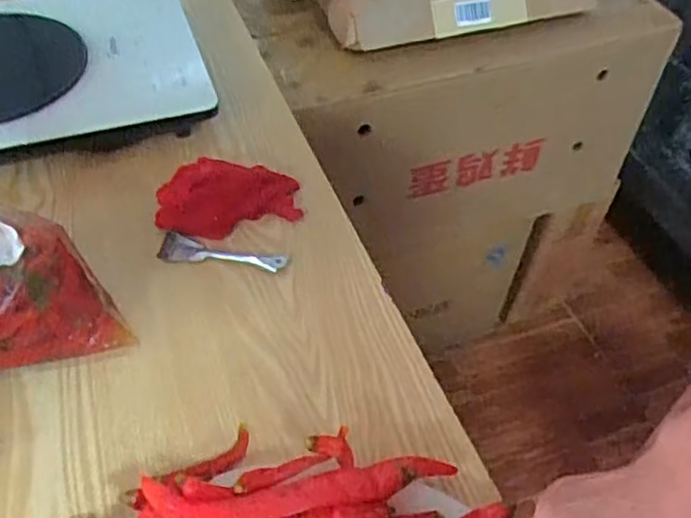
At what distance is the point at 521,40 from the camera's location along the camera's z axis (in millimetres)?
906

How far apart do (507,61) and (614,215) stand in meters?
0.69

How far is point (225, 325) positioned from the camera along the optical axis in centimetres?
57.6

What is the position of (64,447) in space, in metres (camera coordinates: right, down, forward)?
(-0.204, 0.136, 0.491)

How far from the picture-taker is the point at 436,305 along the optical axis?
4.102 feet

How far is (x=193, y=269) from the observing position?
0.60m

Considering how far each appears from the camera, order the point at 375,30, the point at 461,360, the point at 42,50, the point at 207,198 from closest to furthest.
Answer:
the point at 207,198, the point at 42,50, the point at 375,30, the point at 461,360

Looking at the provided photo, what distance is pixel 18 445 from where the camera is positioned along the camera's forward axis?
0.48m

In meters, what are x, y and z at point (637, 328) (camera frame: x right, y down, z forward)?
(0.628, 0.147, 1.506)

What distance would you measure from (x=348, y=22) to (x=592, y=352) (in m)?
0.95

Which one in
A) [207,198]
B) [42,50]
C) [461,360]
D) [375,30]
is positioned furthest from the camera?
[461,360]

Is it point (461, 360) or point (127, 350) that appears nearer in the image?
point (127, 350)

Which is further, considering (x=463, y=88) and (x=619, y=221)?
(x=619, y=221)

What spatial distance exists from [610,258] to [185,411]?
1.16m

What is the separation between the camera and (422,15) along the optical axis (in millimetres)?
885

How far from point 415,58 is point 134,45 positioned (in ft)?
1.22

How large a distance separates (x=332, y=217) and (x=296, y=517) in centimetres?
29.9

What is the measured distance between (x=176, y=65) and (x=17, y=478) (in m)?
0.43

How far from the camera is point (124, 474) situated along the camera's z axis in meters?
0.48

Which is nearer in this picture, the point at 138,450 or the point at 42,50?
the point at 138,450

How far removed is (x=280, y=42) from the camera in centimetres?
84.6

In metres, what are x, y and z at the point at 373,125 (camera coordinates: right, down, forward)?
(0.038, -0.185, 0.922)

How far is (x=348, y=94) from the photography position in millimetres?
870
